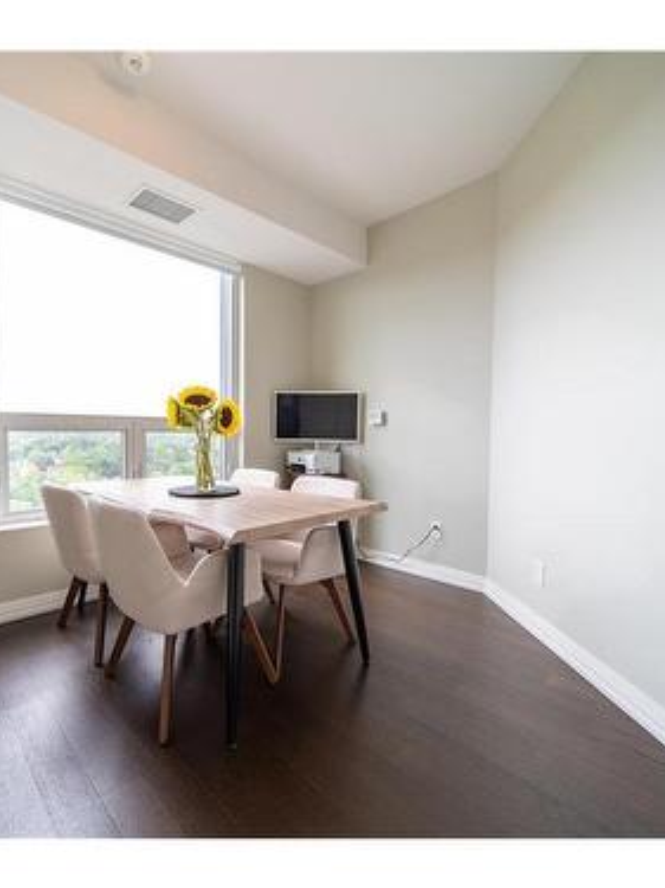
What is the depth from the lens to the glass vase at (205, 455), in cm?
199.4
